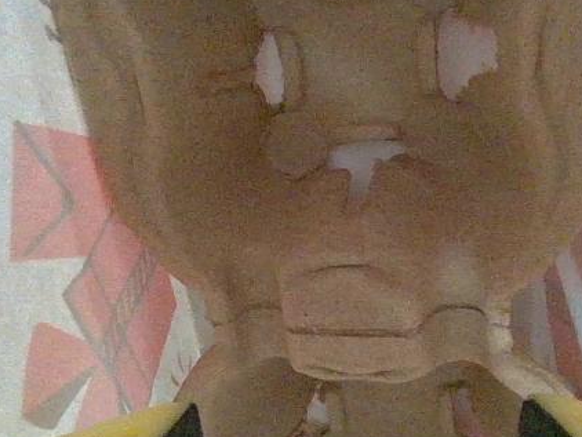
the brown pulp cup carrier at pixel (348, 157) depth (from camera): 0.149 metres.
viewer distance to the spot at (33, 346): 0.192 metres.
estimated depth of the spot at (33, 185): 0.172 metres.
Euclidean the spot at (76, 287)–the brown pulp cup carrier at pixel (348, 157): 0.099 metres.
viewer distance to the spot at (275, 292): 0.130 metres.
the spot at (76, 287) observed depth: 0.182 metres.
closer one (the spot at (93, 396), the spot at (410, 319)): The spot at (410, 319).
